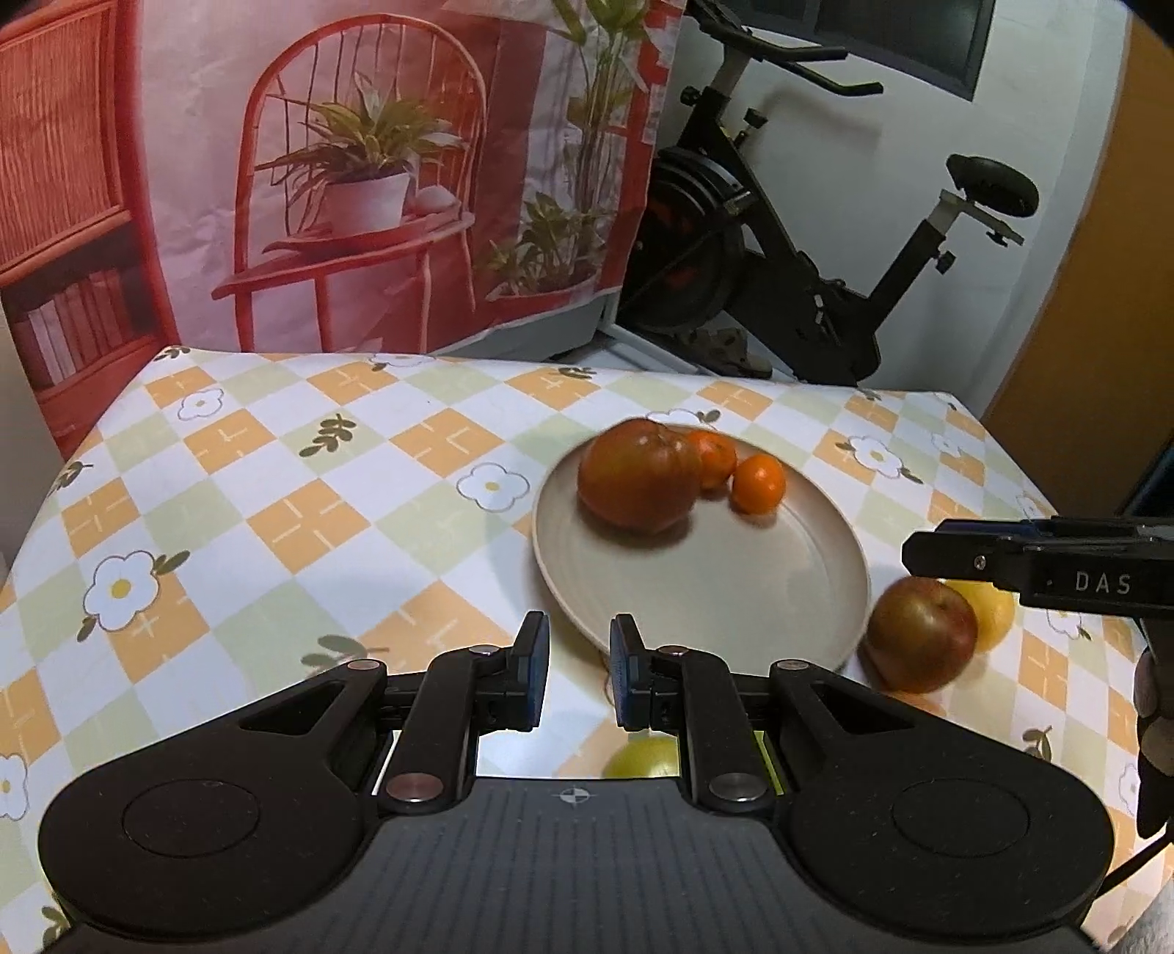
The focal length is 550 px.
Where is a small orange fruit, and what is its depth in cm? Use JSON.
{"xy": [760, 478], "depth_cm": 33.1}
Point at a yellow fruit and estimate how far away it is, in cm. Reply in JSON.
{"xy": [992, 604], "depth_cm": 25.3}
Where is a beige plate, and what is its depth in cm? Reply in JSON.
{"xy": [727, 584], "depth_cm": 30.3}
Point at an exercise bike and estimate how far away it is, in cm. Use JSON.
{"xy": [690, 266], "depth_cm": 127.8}
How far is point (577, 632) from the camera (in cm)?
27.2
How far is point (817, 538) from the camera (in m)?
0.332
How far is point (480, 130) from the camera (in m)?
0.743
